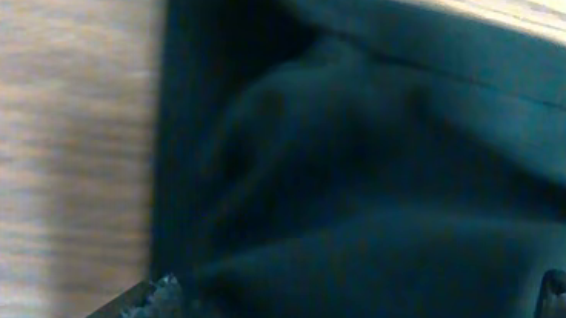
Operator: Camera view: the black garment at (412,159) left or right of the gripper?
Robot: The black garment at (412,159)? right.
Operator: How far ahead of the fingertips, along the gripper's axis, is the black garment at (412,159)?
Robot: Around 5.5 cm to go.
